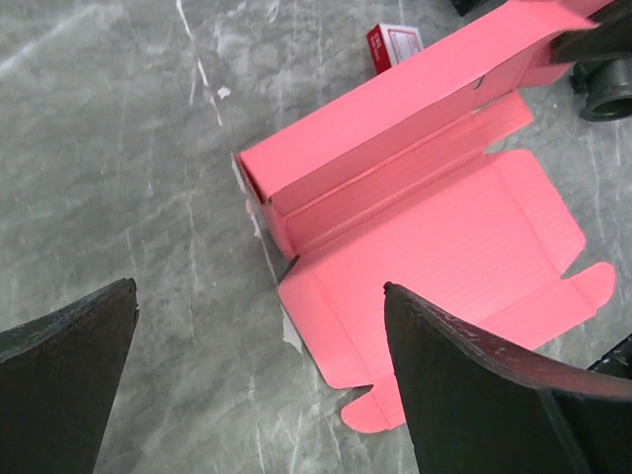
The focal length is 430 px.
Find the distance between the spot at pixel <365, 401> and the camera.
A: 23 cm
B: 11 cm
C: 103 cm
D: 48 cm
A

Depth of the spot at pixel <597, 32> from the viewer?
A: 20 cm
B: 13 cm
A

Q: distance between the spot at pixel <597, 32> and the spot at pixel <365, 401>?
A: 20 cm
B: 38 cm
A

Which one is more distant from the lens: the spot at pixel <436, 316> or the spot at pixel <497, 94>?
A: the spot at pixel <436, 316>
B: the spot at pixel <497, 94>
B

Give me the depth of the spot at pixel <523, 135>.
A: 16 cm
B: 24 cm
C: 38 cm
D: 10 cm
C

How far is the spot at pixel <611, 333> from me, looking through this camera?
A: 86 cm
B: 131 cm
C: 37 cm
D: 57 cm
C

